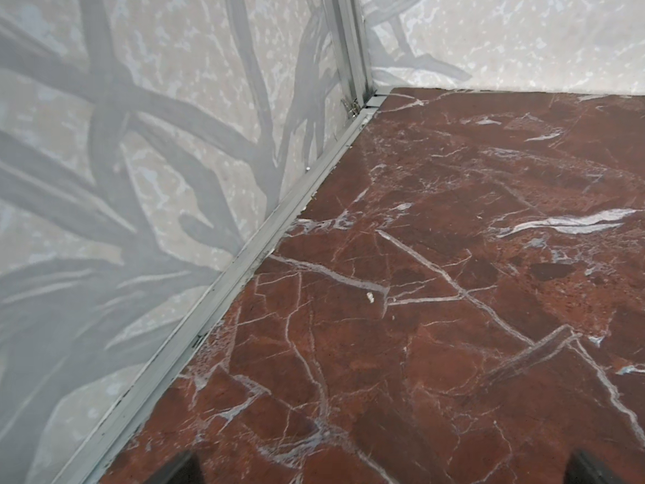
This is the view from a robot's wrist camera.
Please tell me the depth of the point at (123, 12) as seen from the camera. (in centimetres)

28.4 centimetres

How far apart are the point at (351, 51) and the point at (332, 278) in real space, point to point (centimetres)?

32.2 centimetres

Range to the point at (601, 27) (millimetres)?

343 millimetres

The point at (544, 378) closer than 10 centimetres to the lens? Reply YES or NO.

NO

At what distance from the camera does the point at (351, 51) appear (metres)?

0.476 metres

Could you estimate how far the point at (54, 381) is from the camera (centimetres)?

27.9 centimetres

